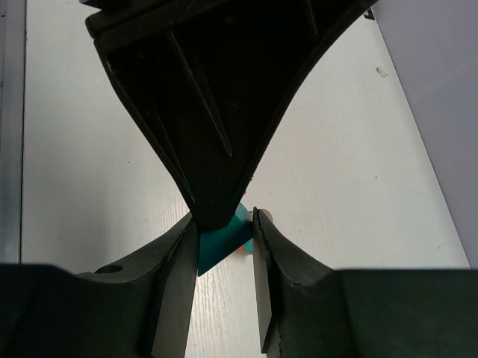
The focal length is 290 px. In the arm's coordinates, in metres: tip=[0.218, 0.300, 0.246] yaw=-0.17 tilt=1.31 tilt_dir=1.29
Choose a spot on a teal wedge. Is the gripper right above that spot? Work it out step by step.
Teal wedge: at (219, 248)
Spot straight below the gripper: (226, 216)
Offset right in the image ~ -0.006 m
Offset up in the image ~ -0.018 m
Image right, in the arm's axes = (cos(yaw), sin(yaw)) = (cos(-0.17), sin(-0.17)) = (0.986, -0.169)
Image up, in the arm's axes = (-sin(yaw), cos(yaw)) = (0.169, 0.986)
Move = offset right * image right + offset up * image up = -0.006 * (0.986, -0.169) + (-0.018) * (0.169, 0.986) = (-0.009, -0.017) m
New position = tip + move = (0.218, 0.300) + (-0.009, -0.017) = (0.209, 0.283) m
Length of the move = sqrt((-0.009)**2 + (-0.017)**2) = 0.019 m
Lined up (within 0.02 m)? 0.019 < 0.02, so yes
